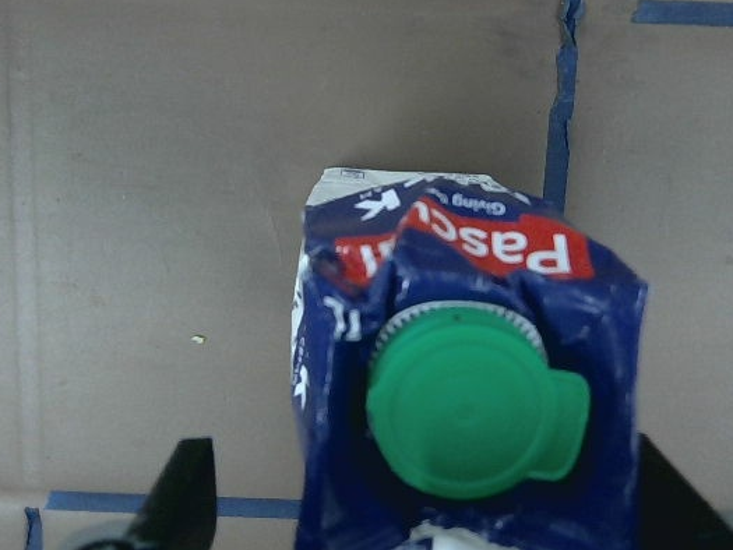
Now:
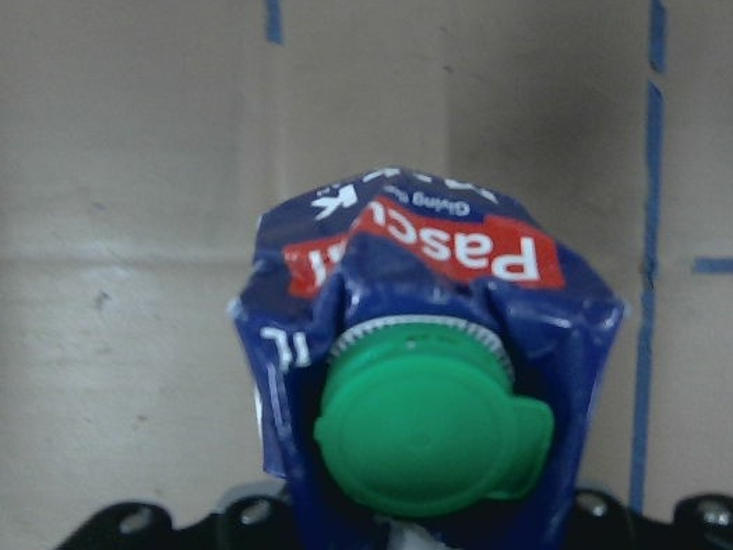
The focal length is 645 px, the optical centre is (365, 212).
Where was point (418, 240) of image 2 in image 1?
moved
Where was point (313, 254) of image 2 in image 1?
moved
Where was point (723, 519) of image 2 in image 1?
on the gripper
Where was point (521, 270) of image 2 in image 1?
moved
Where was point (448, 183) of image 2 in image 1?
moved
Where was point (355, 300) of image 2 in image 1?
moved
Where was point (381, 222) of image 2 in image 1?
moved
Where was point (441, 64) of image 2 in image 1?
out of view
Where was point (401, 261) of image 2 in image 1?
moved
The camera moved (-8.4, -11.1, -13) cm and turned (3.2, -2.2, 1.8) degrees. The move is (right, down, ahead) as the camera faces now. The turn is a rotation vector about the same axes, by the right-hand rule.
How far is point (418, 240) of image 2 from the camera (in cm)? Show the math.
In image 1: it moved, so can't triangulate
Depth by eye ~ 12.0 cm
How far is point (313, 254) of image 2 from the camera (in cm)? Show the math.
In image 1: it moved, so can't triangulate
Depth by eye ~ 11.9 cm
